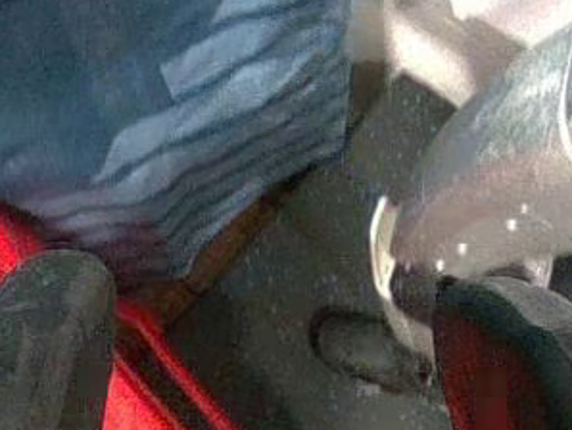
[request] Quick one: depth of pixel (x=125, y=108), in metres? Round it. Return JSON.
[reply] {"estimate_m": 0.47}
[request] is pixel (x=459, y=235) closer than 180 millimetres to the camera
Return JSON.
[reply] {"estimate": false}
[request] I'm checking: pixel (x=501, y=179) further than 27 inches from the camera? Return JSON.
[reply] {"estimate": false}
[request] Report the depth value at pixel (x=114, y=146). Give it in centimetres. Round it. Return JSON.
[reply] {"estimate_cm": 48}
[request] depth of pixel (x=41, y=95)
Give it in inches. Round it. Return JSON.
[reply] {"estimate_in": 15}
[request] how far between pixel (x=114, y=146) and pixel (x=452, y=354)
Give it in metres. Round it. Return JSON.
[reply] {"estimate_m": 0.41}
